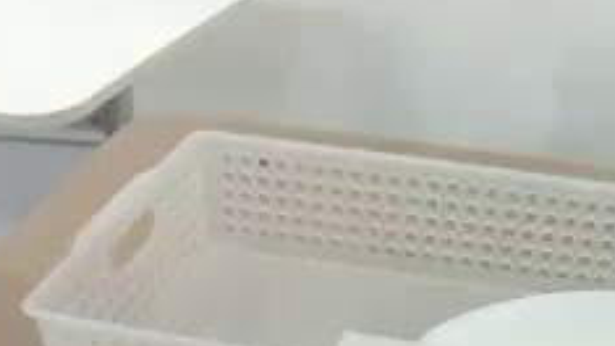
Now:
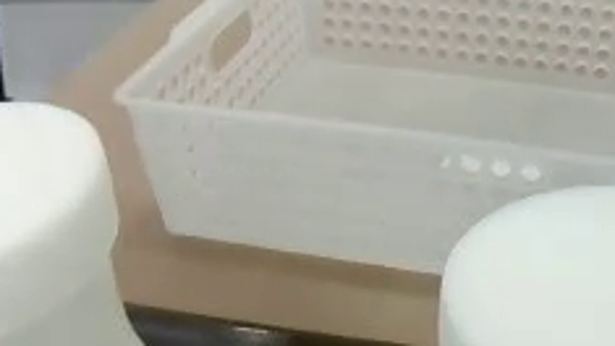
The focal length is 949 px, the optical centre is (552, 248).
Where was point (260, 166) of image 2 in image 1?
out of view
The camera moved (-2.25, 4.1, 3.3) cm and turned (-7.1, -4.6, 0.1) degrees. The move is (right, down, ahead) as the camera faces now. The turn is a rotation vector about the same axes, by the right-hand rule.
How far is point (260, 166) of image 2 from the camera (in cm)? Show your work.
Match in image 1: out of view, so can't triangulate
Estimated depth: about 37.4 cm
